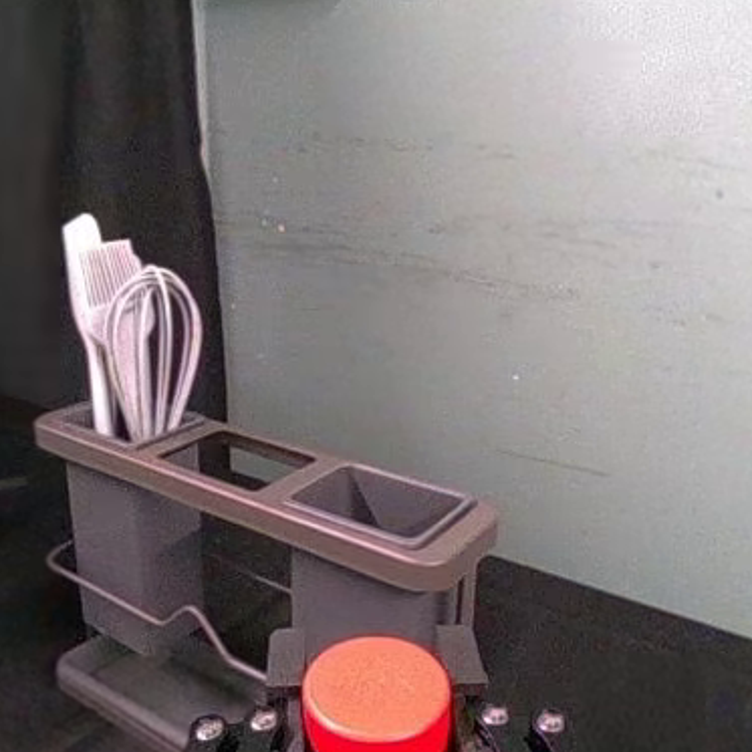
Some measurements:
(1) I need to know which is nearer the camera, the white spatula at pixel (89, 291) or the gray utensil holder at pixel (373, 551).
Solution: The gray utensil holder.
